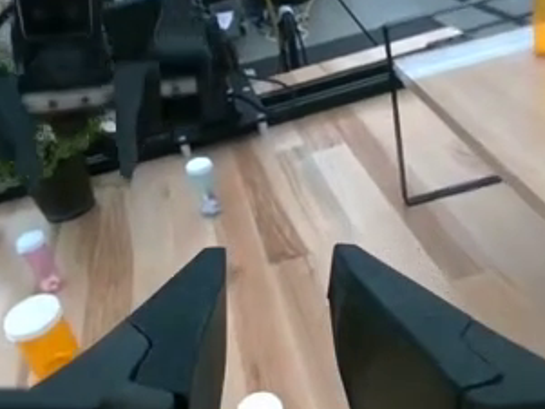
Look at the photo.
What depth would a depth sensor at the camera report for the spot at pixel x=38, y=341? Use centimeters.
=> ~43.5 cm
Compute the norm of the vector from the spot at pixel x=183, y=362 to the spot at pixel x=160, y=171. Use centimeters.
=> ~70.4 cm
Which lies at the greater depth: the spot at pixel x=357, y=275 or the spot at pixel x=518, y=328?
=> The spot at pixel x=518, y=328
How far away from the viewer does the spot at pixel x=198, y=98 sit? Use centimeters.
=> ~39.4 cm
